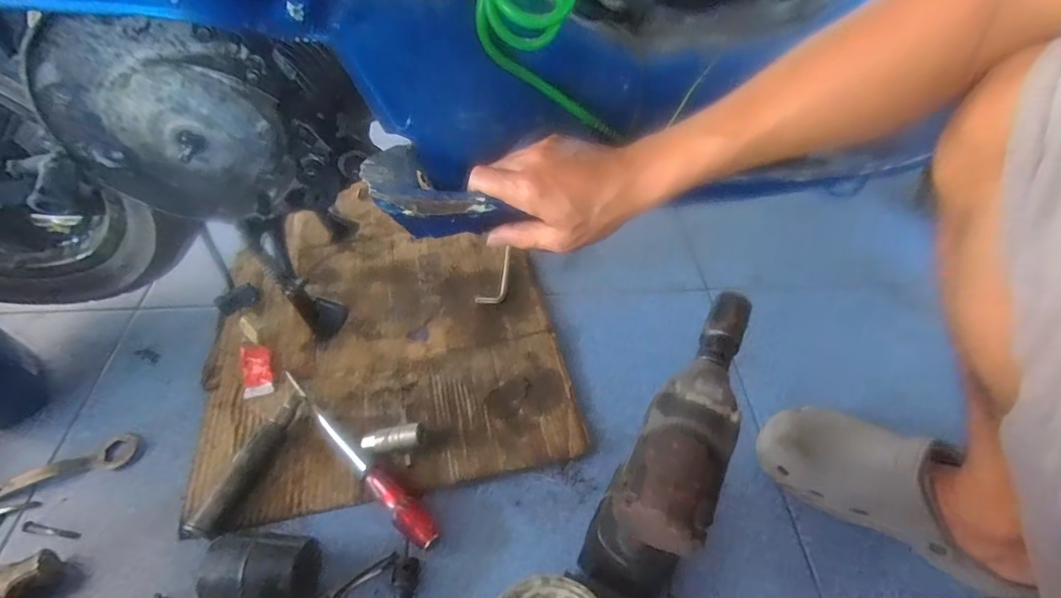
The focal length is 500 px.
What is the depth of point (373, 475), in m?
0.537
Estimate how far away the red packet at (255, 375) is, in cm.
61.6
